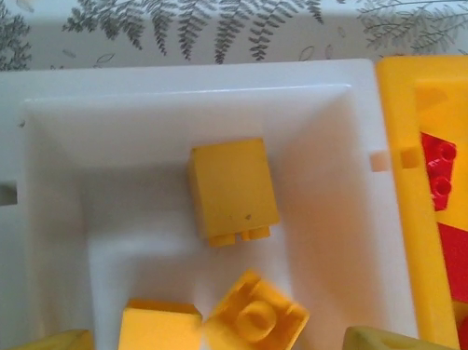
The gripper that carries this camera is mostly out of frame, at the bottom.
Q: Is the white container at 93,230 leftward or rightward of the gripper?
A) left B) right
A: A)
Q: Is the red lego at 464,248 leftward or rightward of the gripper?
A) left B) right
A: B)
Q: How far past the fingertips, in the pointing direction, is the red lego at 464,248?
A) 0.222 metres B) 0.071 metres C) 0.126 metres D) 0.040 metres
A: B)
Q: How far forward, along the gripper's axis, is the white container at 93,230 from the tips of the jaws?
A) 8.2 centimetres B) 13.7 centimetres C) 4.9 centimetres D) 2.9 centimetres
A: A)
